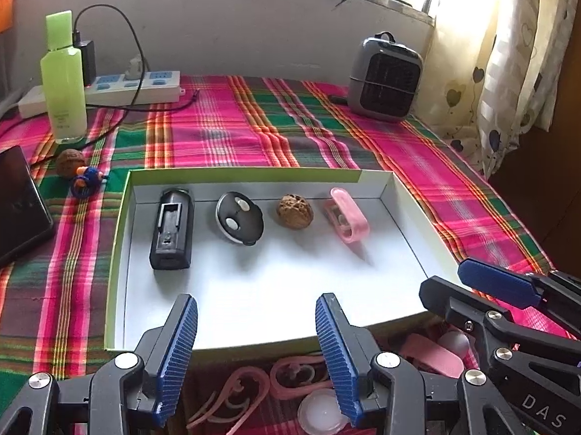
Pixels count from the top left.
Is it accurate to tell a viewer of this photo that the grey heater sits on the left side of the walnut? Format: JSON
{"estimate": "no"}
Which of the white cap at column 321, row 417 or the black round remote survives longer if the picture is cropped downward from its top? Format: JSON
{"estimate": "the white cap"}
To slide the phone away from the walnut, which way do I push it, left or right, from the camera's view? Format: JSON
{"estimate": "left"}
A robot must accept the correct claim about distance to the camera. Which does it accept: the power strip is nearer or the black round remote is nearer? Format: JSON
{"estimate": "the black round remote is nearer"}
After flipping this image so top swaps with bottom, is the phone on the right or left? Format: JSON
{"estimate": "left"}
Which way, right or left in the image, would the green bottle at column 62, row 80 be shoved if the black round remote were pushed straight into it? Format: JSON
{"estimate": "left"}
